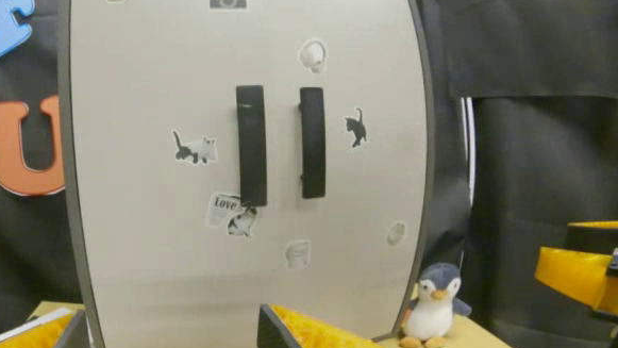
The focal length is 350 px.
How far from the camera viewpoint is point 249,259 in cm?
39.1

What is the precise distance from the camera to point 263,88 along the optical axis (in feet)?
1.183

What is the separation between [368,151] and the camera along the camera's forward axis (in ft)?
1.437

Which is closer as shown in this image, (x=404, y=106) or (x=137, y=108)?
(x=137, y=108)

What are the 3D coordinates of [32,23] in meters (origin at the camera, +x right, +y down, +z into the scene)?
(-0.697, -0.481, 0.603)

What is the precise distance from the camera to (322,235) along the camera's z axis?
1.407ft

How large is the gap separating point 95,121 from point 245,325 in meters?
0.348

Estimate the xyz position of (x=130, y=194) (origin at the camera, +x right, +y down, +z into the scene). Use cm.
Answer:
(-19.2, 2.7, 33.1)

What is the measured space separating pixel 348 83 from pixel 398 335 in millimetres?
660

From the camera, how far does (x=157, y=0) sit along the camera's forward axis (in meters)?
0.306

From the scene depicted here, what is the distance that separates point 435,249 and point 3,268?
153.1 centimetres

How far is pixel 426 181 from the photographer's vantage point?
50.0cm

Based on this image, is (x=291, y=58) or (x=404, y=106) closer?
(x=291, y=58)

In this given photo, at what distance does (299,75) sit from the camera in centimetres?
37.9

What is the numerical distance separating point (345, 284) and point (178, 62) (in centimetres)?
39.3

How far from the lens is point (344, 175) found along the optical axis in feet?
1.398

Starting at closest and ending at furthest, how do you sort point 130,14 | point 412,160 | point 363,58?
point 130,14 < point 363,58 < point 412,160

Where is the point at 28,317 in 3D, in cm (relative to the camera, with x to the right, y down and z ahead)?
(-83.4, 56.3, 72.1)

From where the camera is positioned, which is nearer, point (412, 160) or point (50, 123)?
point (412, 160)

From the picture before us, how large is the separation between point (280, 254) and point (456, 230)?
1.143 metres

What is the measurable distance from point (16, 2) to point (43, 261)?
2.909ft

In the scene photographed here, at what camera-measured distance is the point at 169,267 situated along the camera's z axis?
35.7 centimetres

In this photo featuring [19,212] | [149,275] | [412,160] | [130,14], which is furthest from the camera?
[19,212]
